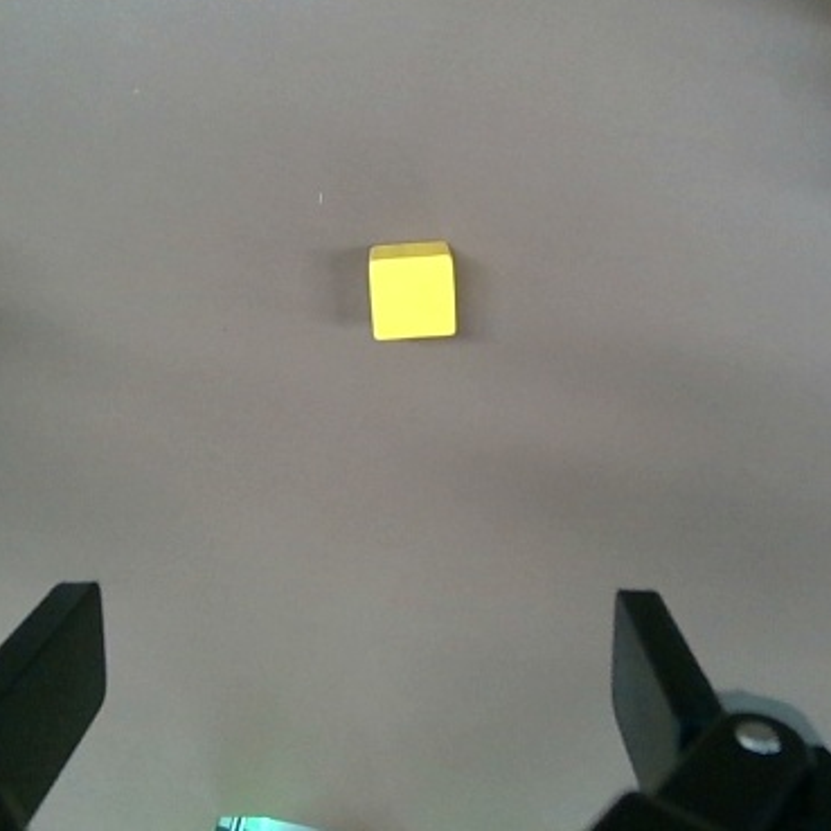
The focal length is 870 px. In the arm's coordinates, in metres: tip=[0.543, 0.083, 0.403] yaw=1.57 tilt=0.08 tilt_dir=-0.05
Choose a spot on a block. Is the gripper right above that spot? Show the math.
Block: pixel (413, 291)
Going straight down, the gripper lands at: (402, 274)
Offset right in the picture ≈ 0.006 m
Offset up in the picture ≈ -0.010 m
Picture right, in the arm's axes = (cos(yaw), sin(yaw)) = (cos(1.57), sin(1.57)) = (0.001, 1.000)
Picture up, in the arm's axes = (-sin(yaw), cos(yaw)) = (-1.000, 0.001)
Move = offset right × picture right + offset up × picture up = 0.006 × (0.001, 1.000) + (-0.010) × (-1.000, 0.001) = (0.010, 0.006) m
Target = tip + move = (0.543, 0.083) + (0.010, 0.006) = (0.553, 0.089) m
Length of the move = √(0.010² + 0.006²) = 0.012 m
Lined up (within 0.02 m)? 0.012 < 0.02, so yes
